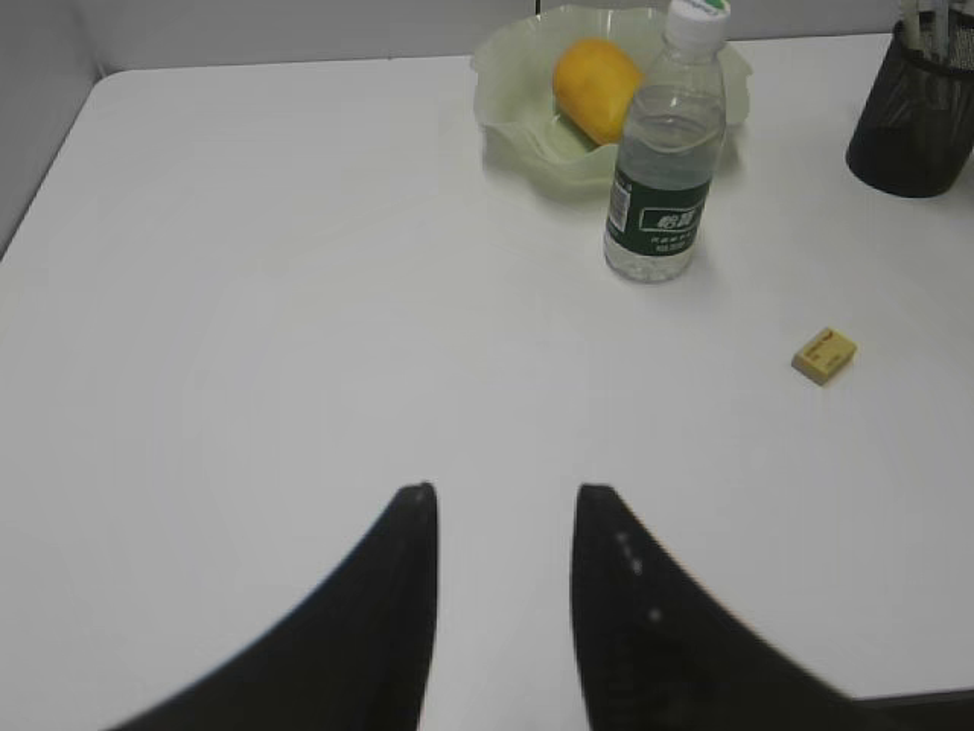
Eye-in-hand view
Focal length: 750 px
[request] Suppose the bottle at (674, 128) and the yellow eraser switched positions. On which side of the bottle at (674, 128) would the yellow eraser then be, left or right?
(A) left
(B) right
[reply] (A)
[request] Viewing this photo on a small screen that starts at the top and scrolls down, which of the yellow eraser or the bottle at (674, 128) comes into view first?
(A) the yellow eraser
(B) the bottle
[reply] (B)
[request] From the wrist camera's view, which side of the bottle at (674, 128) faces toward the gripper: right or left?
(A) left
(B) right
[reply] (A)
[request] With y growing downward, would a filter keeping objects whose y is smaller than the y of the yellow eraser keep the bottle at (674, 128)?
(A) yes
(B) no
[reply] (A)
